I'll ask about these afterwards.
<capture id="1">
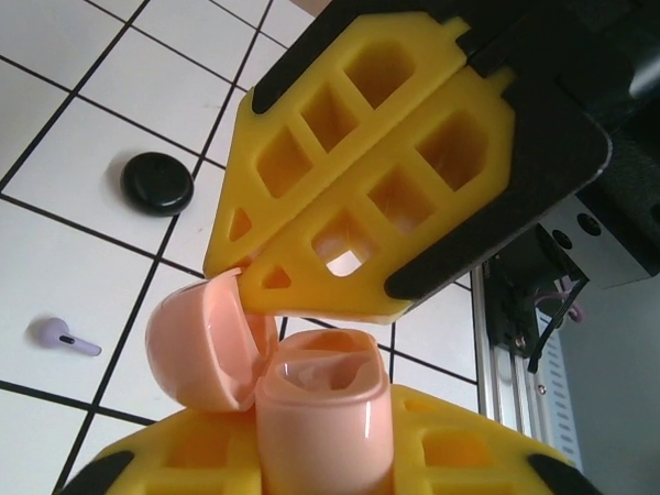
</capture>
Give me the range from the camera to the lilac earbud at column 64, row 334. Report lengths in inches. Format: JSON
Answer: {"answer_in": 9.3}
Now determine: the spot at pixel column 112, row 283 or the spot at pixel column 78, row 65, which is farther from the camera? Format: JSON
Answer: {"answer": "spot at pixel column 78, row 65"}
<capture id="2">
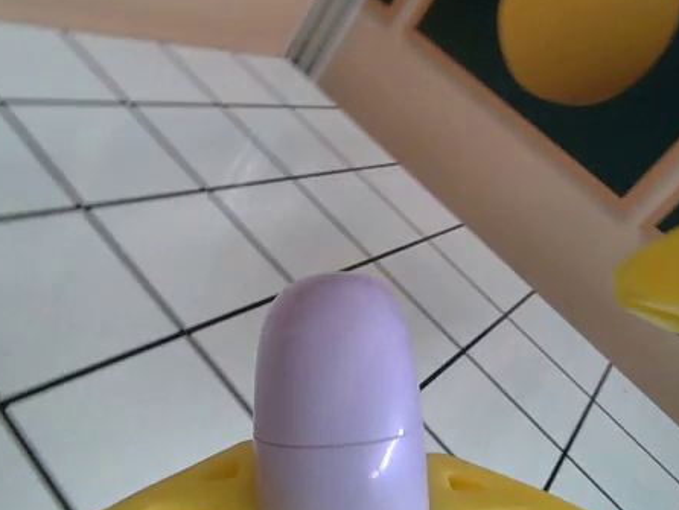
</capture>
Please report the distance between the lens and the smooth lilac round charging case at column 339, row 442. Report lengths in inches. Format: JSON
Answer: {"answer_in": 2.5}
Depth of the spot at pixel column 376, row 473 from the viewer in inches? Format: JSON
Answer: {"answer_in": 2.5}
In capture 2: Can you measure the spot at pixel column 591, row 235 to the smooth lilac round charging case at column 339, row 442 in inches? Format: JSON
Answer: {"answer_in": 25.2}
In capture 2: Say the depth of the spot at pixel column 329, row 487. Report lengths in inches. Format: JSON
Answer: {"answer_in": 2.4}
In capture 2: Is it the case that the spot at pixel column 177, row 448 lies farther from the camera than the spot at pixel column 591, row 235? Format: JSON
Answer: {"answer": false}
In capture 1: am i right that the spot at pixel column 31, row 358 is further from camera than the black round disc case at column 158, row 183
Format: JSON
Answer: {"answer": false}
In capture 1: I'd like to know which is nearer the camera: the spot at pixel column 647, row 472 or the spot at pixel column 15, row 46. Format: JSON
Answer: {"answer": "spot at pixel column 15, row 46"}
